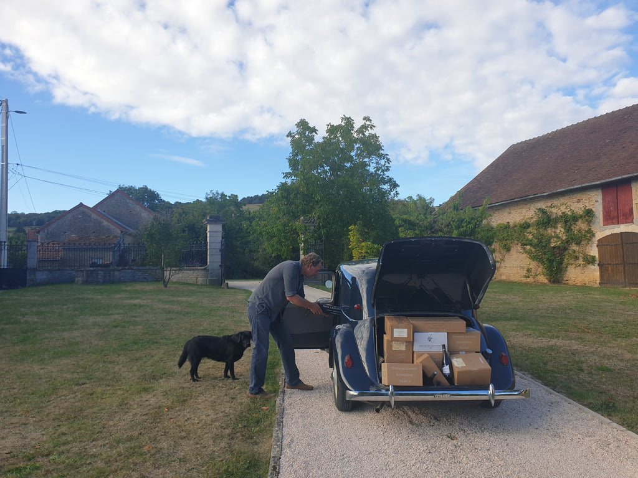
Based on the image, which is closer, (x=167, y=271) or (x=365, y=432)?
(x=365, y=432)

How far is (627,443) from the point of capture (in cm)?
350

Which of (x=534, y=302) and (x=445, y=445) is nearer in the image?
(x=445, y=445)

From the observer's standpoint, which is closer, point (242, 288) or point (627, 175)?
point (627, 175)

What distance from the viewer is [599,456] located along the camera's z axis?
3.29 m

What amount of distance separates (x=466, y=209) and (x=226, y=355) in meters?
19.6

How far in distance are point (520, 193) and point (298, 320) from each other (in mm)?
19888

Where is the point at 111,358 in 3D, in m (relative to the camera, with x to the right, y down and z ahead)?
(-3.01, 1.74, 6.40)

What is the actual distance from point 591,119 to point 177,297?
22.5 meters

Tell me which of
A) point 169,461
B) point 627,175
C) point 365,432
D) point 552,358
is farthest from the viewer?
point 627,175

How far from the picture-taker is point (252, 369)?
15.9 feet

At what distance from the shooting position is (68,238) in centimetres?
3350

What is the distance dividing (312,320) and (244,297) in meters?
10.8

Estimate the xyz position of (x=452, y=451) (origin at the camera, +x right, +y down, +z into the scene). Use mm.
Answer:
(1041, 1657, 3436)

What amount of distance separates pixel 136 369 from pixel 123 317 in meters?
5.14

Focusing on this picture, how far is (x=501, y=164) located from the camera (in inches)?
1083

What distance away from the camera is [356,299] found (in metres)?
4.79

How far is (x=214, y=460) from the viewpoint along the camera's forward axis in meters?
3.29

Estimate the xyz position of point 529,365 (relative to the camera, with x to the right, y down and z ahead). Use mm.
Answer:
(2884, 1725, 6031)

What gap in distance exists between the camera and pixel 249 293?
17.7m

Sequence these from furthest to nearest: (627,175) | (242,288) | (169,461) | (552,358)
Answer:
(242,288), (627,175), (552,358), (169,461)

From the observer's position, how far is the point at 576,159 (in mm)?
21078

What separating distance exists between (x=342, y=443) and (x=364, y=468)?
1.49 feet
